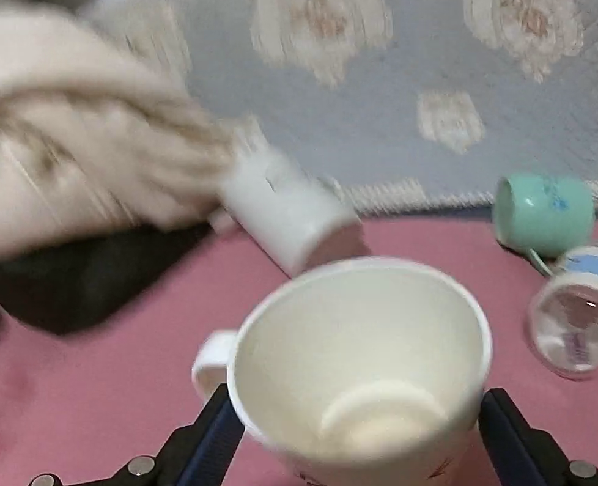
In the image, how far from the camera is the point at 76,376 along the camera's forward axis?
10.46 inches

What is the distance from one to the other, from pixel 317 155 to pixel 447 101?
0.628ft

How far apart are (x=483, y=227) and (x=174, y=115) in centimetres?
36.0

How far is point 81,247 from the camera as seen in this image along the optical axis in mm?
306

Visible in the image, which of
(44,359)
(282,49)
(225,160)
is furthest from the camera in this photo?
(282,49)

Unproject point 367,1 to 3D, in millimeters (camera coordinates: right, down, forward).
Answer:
(78, -334, 432)

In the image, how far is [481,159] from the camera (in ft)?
1.47

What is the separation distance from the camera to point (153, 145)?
13.31 inches

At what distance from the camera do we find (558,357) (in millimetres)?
218

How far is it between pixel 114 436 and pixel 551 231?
1.341 feet

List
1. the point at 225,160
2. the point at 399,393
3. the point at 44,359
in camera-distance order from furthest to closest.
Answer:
the point at 225,160 > the point at 44,359 > the point at 399,393

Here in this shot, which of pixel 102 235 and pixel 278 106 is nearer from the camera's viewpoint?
pixel 102 235

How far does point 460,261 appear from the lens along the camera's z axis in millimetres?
338

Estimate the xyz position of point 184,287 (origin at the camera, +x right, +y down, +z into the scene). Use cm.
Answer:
(-10.9, 3.9, 34.6)

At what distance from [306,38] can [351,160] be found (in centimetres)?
18.7

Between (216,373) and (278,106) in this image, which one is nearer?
(216,373)

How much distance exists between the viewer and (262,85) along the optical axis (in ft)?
1.63

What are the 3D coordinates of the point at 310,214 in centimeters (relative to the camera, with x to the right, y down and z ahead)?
(0.9, -2.2, 29.5)

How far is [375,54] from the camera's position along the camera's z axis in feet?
1.50

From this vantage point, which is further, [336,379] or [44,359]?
[44,359]

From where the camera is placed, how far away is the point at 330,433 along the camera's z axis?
0.14m

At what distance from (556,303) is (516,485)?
0.21 m

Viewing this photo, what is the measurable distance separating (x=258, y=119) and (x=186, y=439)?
19.10 inches
